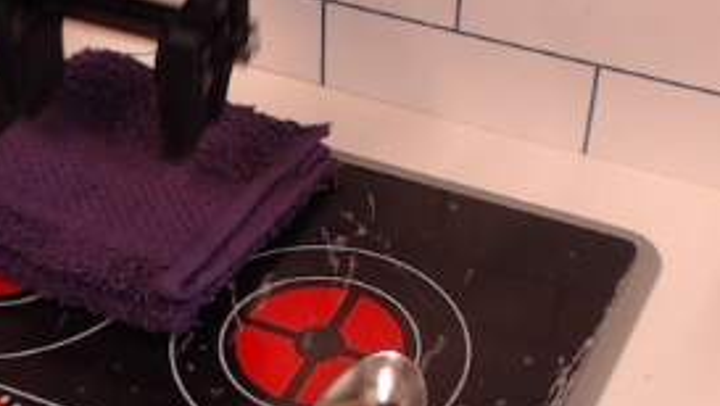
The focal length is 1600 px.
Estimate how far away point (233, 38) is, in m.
0.481
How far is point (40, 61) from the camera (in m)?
0.528
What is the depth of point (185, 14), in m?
0.481
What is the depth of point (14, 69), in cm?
51.6
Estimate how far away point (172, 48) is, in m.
0.481
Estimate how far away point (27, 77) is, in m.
0.523
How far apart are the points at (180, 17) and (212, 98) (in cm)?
4.3
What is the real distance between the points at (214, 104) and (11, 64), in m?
0.066
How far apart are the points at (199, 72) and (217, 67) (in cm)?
1.3
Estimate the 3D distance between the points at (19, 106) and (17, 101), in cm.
0.2
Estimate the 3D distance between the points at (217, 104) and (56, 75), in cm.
6.0
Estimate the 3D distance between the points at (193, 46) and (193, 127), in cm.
3.3
